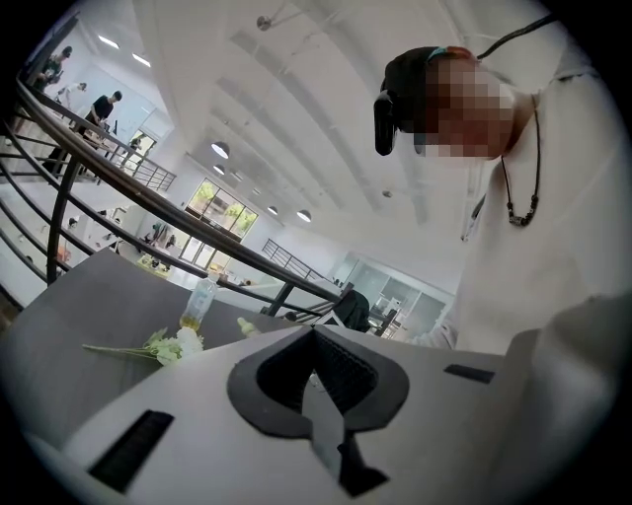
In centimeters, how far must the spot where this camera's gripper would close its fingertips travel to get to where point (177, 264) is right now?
80.3

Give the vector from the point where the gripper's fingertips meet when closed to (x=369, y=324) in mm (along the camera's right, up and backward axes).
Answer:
(509, -618, -1118)

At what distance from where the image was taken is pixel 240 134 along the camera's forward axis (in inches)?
148.77

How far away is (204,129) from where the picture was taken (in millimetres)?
3754

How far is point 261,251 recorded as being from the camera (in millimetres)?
7720

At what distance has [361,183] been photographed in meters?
3.720

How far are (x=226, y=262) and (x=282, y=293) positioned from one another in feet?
24.009

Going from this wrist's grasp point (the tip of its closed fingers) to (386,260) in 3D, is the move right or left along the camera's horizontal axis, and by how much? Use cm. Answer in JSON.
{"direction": "right", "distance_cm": 201.5}

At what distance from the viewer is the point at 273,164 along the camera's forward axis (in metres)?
4.719

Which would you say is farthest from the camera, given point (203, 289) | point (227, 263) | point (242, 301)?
point (227, 263)

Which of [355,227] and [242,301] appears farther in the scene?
[355,227]

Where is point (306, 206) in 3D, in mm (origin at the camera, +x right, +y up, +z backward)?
(-297, 2093, -6733)

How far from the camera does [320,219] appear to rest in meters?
6.572

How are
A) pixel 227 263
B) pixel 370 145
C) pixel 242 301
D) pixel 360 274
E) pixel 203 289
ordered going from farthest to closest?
pixel 227 263 → pixel 360 274 → pixel 370 145 → pixel 242 301 → pixel 203 289

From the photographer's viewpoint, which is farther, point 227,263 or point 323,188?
point 227,263

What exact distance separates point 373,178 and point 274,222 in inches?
226.58

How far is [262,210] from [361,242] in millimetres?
5332

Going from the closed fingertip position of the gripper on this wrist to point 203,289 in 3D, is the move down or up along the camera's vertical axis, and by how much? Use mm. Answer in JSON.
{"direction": "down", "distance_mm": 52}

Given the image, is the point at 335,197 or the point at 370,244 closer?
the point at 370,244

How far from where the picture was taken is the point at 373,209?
14.644 ft

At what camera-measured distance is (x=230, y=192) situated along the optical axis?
21.500 feet

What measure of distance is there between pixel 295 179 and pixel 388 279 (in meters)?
4.984

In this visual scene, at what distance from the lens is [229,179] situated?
19.122 feet

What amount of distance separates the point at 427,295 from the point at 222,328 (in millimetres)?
5240

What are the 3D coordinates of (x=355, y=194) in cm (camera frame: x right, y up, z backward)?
(132.0, 175.2, -431.8)

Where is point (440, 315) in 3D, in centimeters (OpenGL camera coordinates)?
(363.1, -181.2, -327.3)

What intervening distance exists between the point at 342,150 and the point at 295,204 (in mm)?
4302
